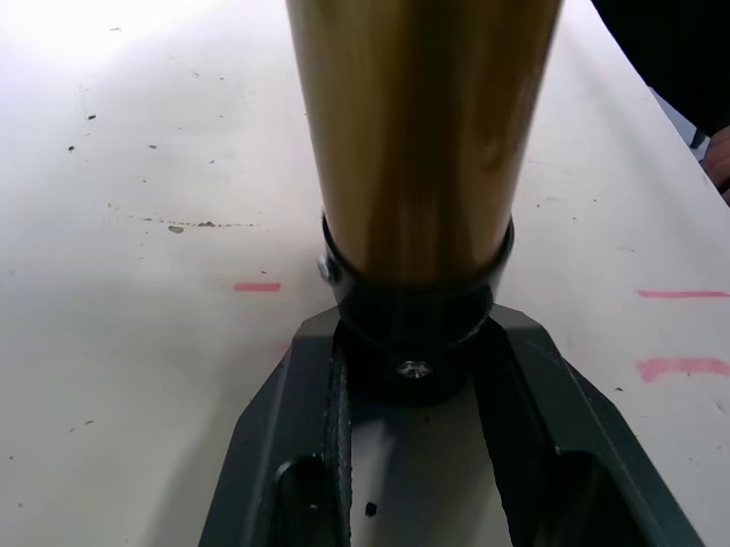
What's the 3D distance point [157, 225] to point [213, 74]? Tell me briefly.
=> About 0.07 m.
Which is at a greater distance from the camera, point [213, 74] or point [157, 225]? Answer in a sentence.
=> It would be point [213, 74].
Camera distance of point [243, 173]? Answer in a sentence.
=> That's 0.13 m.
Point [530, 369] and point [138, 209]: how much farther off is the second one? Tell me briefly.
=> By about 0.06 m.
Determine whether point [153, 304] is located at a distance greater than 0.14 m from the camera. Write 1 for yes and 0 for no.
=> 0
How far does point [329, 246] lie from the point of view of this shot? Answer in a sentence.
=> It's roughly 0.07 m from the lens.
